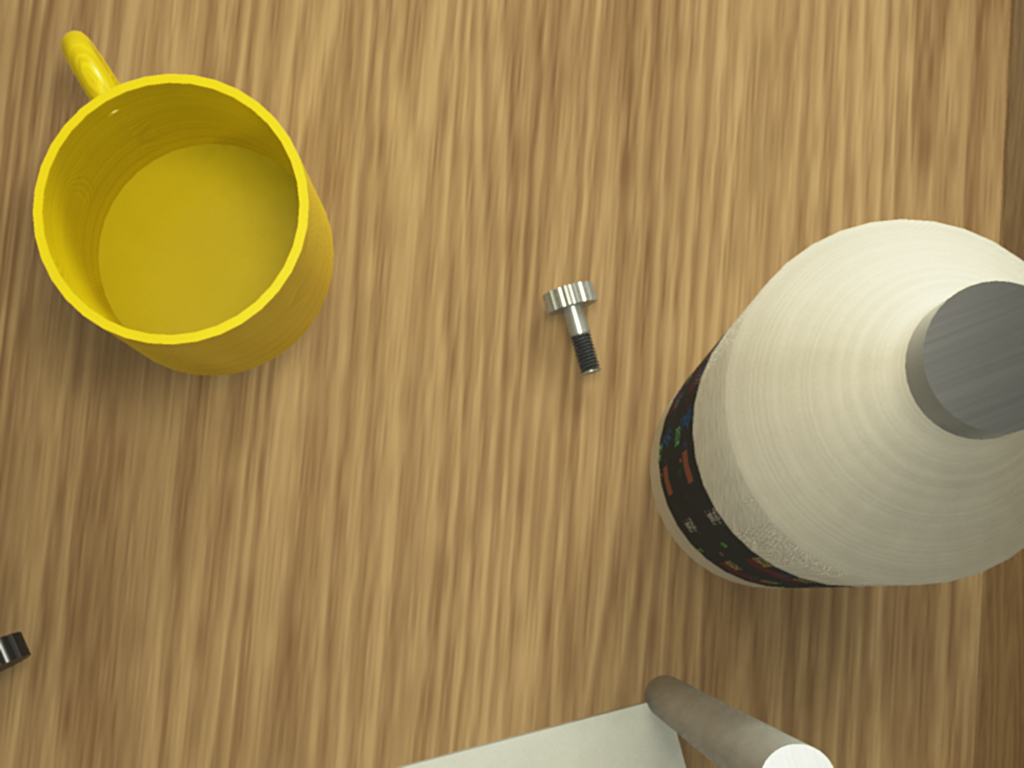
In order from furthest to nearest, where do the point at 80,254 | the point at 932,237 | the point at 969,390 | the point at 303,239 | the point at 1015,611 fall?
the point at 1015,611, the point at 80,254, the point at 303,239, the point at 932,237, the point at 969,390

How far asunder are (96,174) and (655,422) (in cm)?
22.1

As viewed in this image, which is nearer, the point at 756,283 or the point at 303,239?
the point at 303,239

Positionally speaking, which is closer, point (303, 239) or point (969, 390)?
point (969, 390)

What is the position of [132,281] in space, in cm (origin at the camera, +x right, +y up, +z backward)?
(-14.1, 3.8, -65.9)

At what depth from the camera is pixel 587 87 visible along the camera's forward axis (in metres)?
0.672

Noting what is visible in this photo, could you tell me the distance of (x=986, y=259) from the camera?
409 millimetres

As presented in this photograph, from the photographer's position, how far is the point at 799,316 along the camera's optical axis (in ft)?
1.337

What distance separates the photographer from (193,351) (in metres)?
0.596

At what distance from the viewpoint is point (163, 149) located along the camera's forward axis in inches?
25.91

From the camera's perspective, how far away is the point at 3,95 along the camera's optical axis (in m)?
0.672

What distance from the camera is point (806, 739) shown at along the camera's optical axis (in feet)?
2.112

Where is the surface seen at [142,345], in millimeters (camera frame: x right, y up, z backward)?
(-123, 13, -589)

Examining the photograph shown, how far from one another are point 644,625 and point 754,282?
13.4cm

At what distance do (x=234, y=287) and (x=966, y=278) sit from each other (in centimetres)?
33.9

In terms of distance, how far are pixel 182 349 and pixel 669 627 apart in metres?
0.204

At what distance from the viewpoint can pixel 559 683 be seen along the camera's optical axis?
0.646 metres
